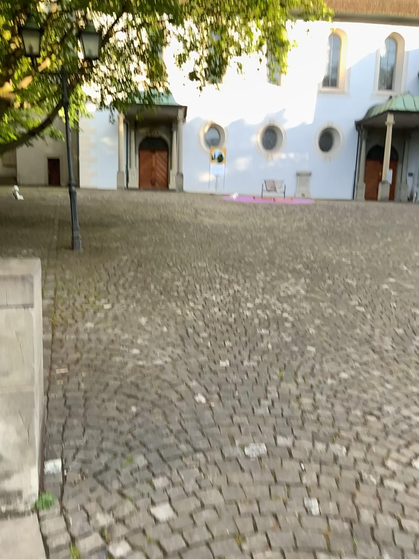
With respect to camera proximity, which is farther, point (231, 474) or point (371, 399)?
point (371, 399)

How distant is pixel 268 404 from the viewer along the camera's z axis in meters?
2.72

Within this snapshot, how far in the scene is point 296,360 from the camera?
3404 mm

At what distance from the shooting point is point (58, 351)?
343 centimetres

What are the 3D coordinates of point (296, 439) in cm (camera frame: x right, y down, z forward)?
(44, 83, 234)

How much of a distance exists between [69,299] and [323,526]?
3601 millimetres

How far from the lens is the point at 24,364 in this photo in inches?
69.1

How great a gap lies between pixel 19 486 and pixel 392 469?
159cm

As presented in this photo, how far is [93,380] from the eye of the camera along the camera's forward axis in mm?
2979

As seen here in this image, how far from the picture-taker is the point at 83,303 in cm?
467

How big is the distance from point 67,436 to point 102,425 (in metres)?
0.19

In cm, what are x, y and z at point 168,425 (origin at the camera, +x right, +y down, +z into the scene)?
(-21, 80, 244)

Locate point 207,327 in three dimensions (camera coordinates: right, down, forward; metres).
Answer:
(-0.01, 0.48, 4.11)

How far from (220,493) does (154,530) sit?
0.32 m

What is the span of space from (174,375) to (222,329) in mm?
1050

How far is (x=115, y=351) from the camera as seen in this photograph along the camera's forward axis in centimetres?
348

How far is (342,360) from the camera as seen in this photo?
134 inches

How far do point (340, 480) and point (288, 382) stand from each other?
1.03 meters

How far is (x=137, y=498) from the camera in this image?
1868 millimetres
